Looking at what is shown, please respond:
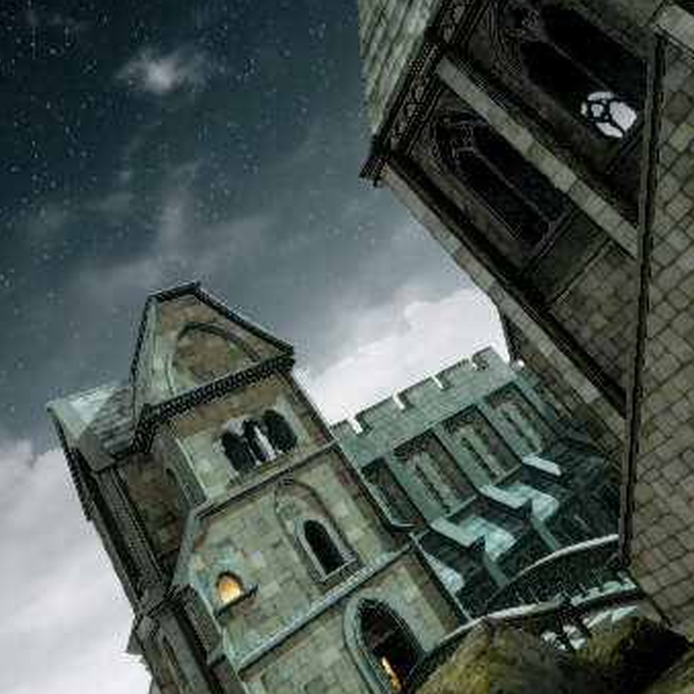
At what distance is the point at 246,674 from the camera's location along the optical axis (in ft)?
67.1

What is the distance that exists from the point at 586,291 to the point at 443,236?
381cm

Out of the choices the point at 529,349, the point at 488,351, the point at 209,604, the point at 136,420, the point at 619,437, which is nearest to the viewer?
the point at 619,437

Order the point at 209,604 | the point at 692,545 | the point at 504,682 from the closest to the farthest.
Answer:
the point at 504,682 < the point at 692,545 < the point at 209,604

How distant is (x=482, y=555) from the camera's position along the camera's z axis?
26874mm

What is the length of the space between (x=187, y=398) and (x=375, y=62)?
13.8 meters

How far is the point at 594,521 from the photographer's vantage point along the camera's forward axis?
30211mm

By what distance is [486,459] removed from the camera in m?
31.7

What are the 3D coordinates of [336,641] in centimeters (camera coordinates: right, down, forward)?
(-37, 895, 2191)

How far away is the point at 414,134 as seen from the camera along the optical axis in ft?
55.8

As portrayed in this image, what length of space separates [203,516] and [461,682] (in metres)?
15.8

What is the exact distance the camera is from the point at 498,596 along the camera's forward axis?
21004mm

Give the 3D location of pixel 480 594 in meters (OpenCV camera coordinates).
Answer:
(4.93, 9.02, 26.32)

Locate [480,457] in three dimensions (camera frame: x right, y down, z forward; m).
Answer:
(6.12, 4.87, 31.70)

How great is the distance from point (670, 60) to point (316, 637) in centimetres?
1887

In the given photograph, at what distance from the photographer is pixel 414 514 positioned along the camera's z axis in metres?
28.7

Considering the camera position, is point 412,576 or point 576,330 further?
point 412,576

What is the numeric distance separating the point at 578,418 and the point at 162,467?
612 inches

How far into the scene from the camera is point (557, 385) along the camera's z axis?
16.2m

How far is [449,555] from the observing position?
90.0 ft

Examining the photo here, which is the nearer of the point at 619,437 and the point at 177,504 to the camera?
the point at 619,437

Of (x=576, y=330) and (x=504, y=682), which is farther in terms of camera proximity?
(x=576, y=330)

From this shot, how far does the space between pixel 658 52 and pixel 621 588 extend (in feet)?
42.2
